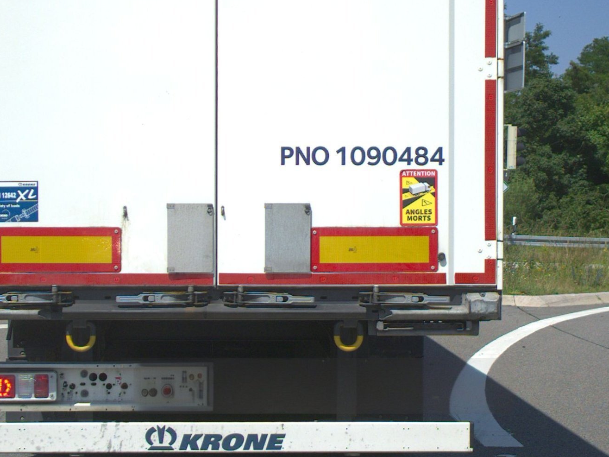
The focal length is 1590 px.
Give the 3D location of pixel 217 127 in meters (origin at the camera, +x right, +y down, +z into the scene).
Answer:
(-0.41, -0.46, 7.38)

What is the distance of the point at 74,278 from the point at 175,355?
10.5ft

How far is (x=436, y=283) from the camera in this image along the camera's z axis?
704 cm

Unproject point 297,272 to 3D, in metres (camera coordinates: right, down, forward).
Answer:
(-0.03, 0.20, 7.29)

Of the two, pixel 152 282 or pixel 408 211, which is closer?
pixel 152 282

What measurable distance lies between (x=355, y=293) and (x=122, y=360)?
9.45ft

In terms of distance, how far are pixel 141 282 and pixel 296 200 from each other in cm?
85

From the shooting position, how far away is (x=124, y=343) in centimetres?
892

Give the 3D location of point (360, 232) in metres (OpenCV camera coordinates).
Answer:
(0.26, 0.02, 7.35)

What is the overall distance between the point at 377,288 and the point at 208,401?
3.17 ft

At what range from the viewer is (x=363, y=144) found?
743cm

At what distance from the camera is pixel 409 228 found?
7.30 meters

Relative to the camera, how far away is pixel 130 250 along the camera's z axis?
22.9 feet

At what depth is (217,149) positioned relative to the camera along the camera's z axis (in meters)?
7.26

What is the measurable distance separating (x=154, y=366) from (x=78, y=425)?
127 centimetres

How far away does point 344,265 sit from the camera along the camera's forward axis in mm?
6974

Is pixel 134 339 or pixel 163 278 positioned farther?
pixel 134 339

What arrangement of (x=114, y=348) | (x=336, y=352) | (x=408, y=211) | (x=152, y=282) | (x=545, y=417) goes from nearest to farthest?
(x=152, y=282)
(x=408, y=211)
(x=114, y=348)
(x=336, y=352)
(x=545, y=417)

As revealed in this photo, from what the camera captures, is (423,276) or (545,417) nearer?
(423,276)

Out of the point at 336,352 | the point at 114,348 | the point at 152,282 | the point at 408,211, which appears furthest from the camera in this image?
the point at 336,352

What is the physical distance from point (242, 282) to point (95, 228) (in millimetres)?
796

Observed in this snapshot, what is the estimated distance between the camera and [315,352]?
9.51 metres

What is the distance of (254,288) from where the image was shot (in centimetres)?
695
